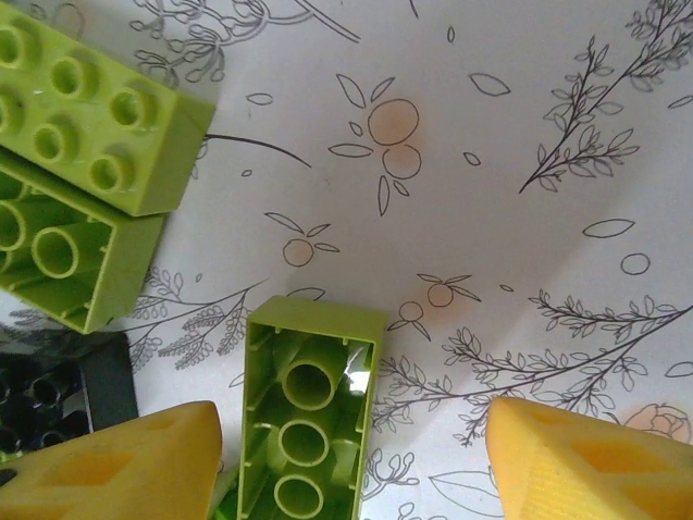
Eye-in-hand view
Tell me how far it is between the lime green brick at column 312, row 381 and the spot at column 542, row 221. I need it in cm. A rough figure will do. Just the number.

7

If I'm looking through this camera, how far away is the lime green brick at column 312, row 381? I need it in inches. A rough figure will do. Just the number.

4

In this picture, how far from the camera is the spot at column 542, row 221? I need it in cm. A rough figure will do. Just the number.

10

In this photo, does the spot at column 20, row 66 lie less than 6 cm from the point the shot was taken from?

No.

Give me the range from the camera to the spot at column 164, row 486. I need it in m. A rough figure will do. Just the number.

0.07

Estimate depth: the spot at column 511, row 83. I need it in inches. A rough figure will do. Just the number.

4

